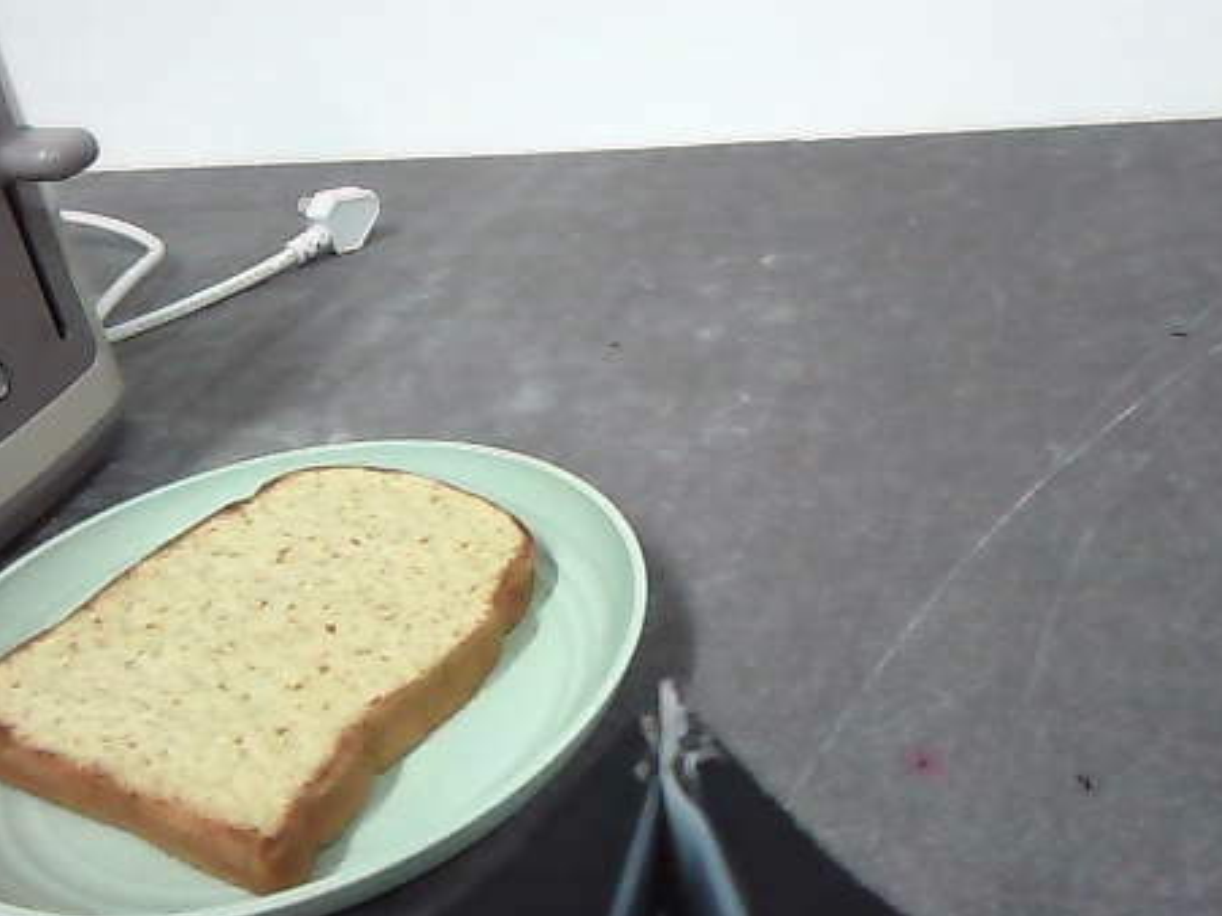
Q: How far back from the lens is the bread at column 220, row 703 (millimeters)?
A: roughly 309 millimeters
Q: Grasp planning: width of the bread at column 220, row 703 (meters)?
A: roughly 0.137 meters
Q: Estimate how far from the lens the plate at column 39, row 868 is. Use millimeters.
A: roughly 291 millimeters
